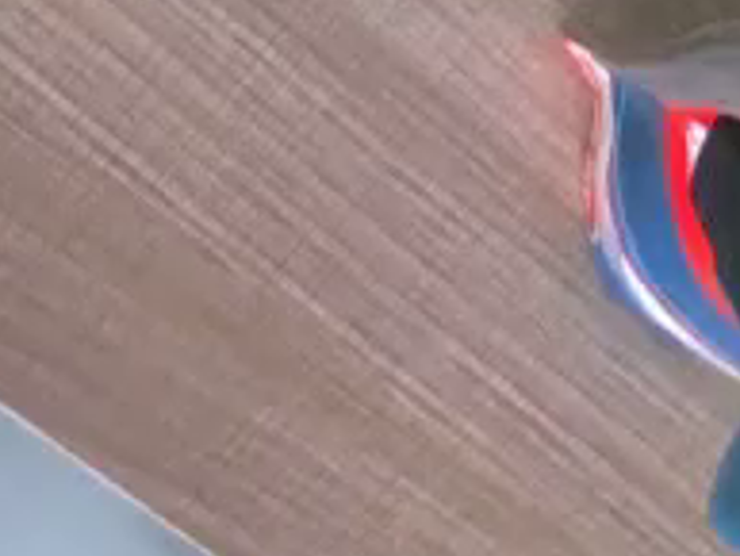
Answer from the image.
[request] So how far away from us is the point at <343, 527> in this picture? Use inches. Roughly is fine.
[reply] 12 in
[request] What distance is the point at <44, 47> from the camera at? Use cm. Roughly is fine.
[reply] 25 cm
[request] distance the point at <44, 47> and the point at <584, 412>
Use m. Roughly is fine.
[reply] 0.15 m
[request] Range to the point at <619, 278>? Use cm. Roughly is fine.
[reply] 28 cm
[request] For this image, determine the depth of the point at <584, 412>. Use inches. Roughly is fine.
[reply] 12 in
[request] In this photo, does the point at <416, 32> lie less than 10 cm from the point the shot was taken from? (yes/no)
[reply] no
